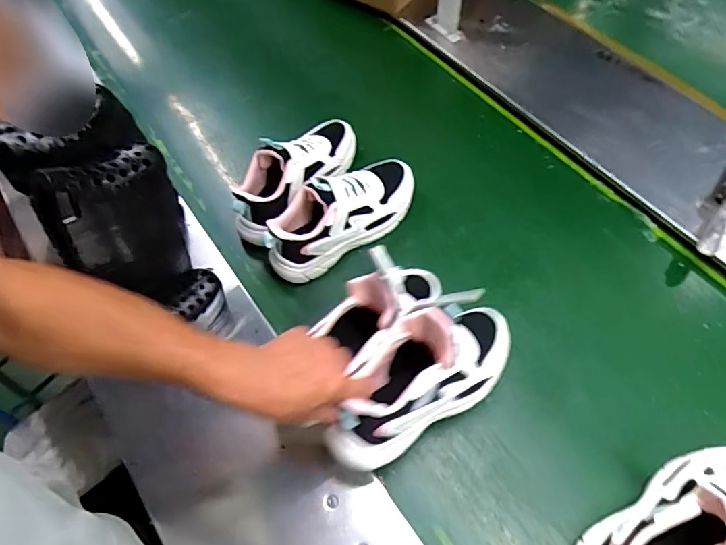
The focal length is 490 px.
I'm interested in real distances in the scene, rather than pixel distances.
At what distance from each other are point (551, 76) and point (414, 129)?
439 millimetres

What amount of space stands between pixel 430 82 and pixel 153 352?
0.968m

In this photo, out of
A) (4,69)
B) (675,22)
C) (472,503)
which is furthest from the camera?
(675,22)

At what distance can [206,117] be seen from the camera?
164.8 centimetres

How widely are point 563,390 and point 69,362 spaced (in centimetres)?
58.3

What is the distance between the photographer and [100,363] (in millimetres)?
400

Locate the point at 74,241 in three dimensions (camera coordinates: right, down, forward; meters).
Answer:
(-0.312, -0.034, 0.533)

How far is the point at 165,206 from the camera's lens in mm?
664

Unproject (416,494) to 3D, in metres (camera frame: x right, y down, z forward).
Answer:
(0.065, 0.267, 0.594)

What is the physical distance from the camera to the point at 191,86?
5.239ft

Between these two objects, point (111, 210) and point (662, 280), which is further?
point (662, 280)

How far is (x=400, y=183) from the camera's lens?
776 mm

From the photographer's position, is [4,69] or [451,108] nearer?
[4,69]

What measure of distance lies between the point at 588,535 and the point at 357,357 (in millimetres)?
331

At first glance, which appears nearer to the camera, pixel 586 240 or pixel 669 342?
pixel 669 342

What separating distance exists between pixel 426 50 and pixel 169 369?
0.893 meters

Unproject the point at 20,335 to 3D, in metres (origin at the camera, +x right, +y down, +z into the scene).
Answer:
(-0.261, 0.048, 0.377)

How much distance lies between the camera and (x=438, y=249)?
76.2 cm

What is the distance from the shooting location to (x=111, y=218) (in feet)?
1.805

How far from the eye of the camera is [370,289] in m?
0.559

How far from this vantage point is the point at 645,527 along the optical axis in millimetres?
494

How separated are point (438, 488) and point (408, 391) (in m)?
0.174

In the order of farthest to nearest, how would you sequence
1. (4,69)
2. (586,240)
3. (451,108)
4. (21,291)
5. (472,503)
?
(451,108) → (4,69) → (586,240) → (472,503) → (21,291)
